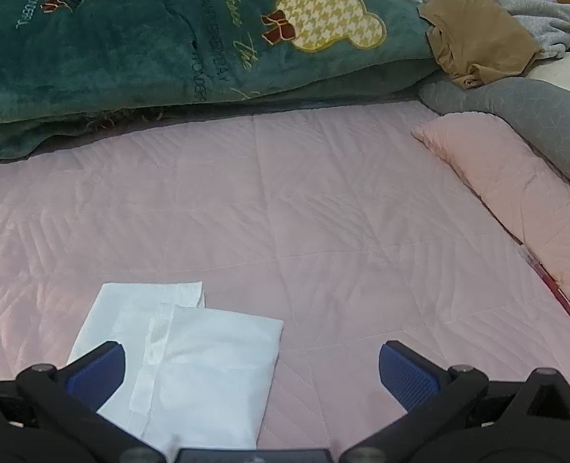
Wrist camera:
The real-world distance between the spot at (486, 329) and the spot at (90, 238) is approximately 48.9 centimetres.
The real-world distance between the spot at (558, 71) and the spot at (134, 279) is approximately 85.2 centimetres.
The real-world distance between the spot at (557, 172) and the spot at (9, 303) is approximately 81.4 centimetres.
